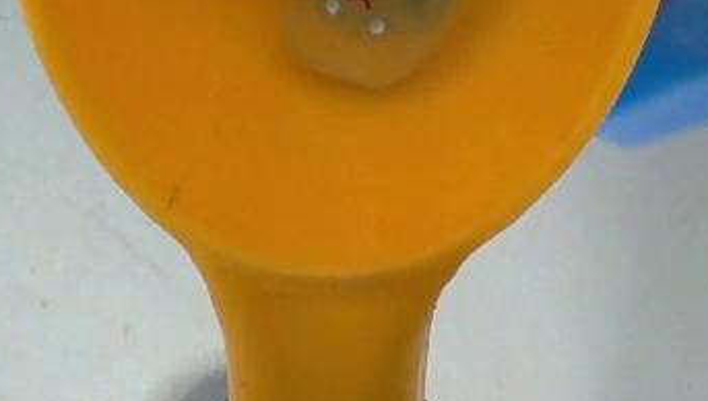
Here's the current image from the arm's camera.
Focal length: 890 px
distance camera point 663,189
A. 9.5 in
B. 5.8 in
A
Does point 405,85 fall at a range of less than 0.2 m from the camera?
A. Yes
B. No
A
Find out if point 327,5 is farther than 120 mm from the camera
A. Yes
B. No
B
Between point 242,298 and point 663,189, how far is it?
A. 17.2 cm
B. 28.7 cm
A
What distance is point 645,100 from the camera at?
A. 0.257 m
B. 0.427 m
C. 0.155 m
C
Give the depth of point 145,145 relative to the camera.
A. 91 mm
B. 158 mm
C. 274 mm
A
